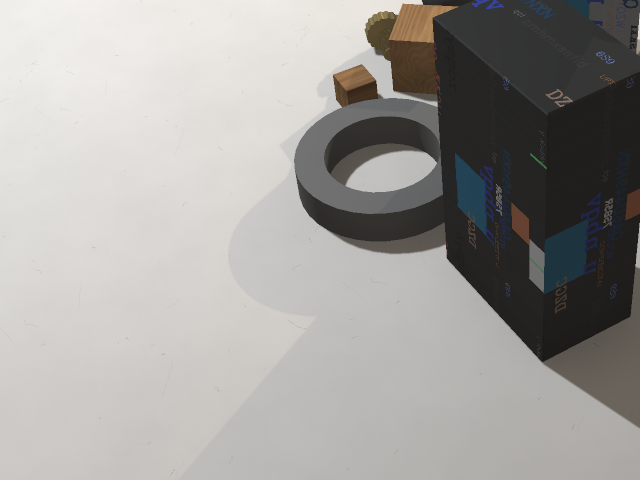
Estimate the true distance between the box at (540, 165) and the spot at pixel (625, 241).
Approximately 0.094 m

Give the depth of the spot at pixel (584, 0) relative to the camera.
Approximately 0.670 m

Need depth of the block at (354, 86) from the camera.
Approximately 0.828 m

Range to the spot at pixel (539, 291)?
Approximately 0.627 m

